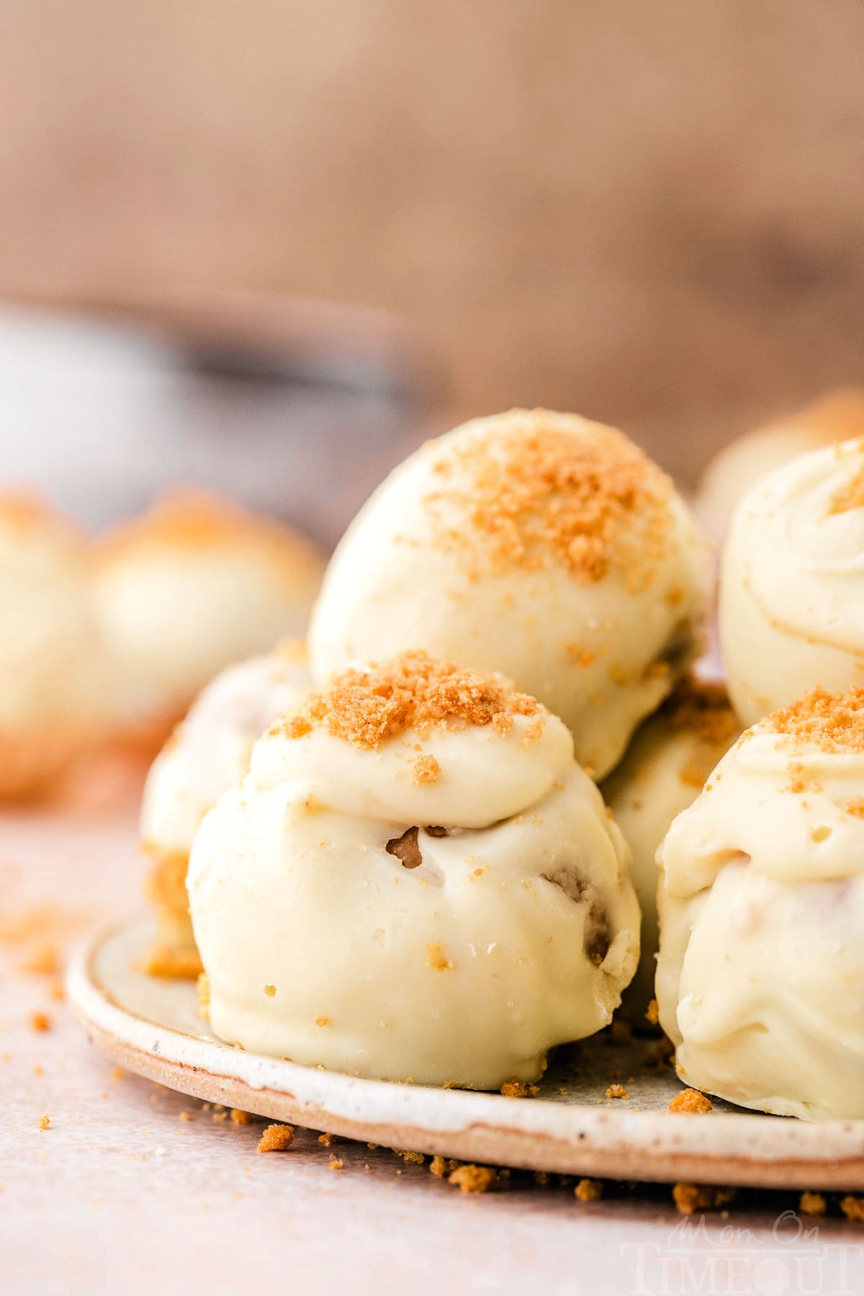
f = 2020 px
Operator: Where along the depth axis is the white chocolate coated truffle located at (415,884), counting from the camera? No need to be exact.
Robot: 169 mm
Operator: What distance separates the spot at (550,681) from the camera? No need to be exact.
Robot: 194 mm
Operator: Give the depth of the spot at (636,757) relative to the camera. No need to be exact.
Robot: 202 mm
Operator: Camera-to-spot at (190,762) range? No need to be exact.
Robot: 221 mm
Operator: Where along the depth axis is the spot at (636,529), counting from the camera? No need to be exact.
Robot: 198 mm
